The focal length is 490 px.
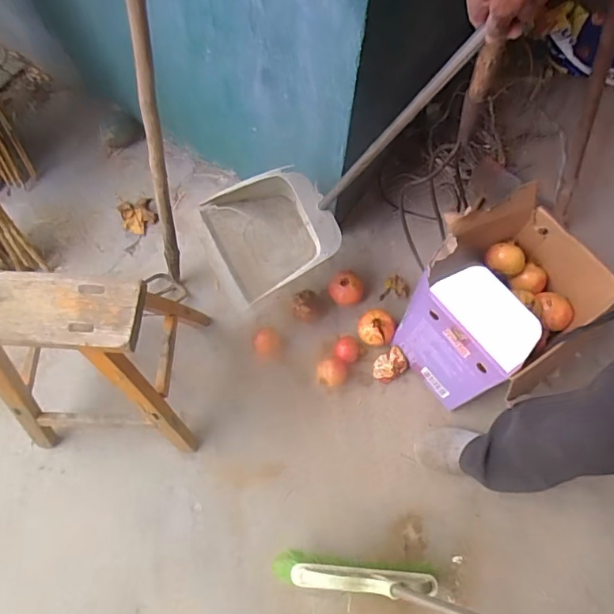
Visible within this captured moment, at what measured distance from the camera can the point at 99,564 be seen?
106.0cm

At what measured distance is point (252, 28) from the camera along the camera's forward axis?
901mm

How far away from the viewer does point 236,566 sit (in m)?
1.07

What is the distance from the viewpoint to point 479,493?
112.1 centimetres

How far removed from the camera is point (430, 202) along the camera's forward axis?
1.39 meters

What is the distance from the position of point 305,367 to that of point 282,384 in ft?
0.24

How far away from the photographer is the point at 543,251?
1118mm

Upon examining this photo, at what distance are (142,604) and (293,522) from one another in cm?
35.8

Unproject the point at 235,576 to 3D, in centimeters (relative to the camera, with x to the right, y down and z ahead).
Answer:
(-15.5, 58.4, 106.0)

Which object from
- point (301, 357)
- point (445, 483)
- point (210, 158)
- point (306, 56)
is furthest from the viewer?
point (210, 158)

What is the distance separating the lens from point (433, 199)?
139.0cm

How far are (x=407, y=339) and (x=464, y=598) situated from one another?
0.56 metres

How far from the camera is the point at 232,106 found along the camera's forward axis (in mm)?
1136

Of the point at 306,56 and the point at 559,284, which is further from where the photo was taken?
the point at 559,284

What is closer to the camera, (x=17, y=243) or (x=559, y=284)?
(x=559, y=284)

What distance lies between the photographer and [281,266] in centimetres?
108.1

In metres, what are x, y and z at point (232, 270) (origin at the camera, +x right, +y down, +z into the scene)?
(-0.159, -0.078, 1.043)

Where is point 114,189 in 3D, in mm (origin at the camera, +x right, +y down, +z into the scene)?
(-567, -346, 1442)

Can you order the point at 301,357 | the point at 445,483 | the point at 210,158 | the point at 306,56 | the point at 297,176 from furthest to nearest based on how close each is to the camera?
the point at 210,158
the point at 301,357
the point at 445,483
the point at 297,176
the point at 306,56

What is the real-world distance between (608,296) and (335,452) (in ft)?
2.24

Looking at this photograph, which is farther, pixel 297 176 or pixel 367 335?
pixel 367 335

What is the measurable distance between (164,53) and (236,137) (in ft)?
0.80

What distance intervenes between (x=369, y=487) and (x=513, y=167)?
94.6 centimetres
